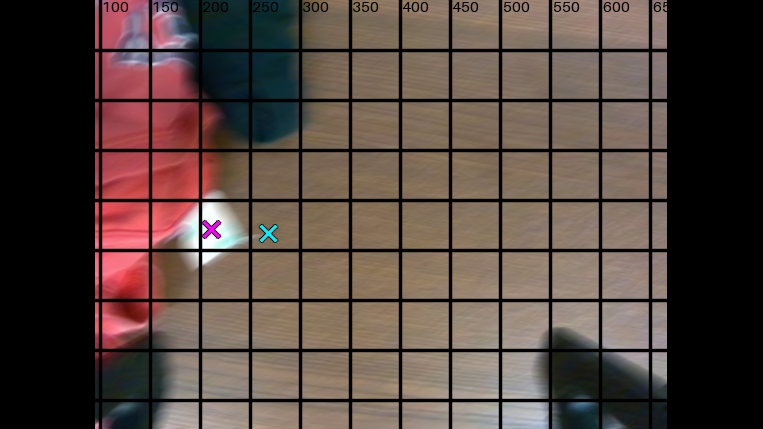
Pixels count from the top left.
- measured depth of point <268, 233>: 24 centimeters
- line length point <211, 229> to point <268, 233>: 4 centimeters
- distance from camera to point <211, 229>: 24 centimeters
